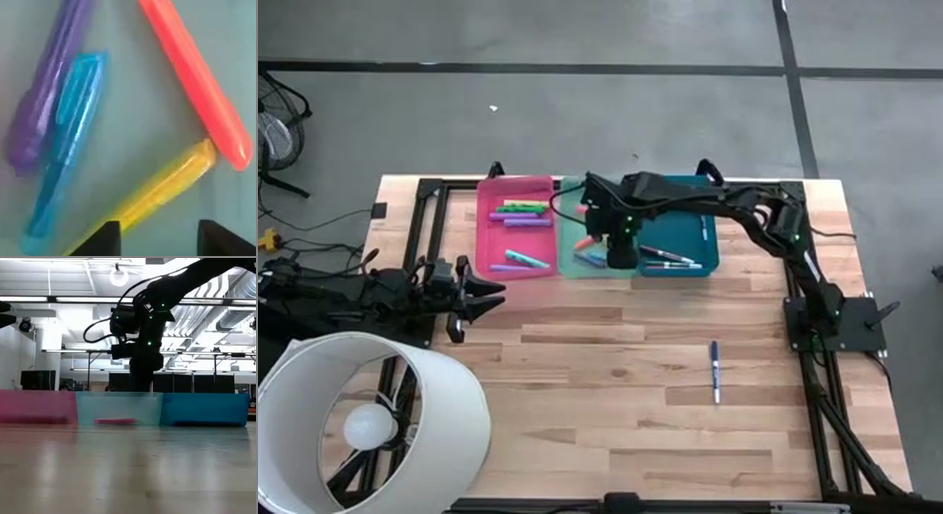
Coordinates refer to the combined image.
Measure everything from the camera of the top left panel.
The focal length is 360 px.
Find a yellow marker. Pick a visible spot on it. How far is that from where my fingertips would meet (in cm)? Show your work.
Where the fingertips would meet: at (163, 233), depth: about 10.9 cm
Yellow marker: at (155, 193), depth: about 15.4 cm
Ahead = object depth - fingertip depth = 15.4 - 10.9 = 4.5 cm
Right of the fingertips: about 0.1 cm
Down from the fingertips: about -0.9 cm
Distance = sqrt(ahead^2 + right^2 + down^2) = sqrt(4.5^2 + 0.1^2 + (-0.9)^2) = 4.6 cm
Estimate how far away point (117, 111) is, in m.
0.16
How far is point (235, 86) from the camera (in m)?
0.16
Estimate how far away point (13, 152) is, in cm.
14.8
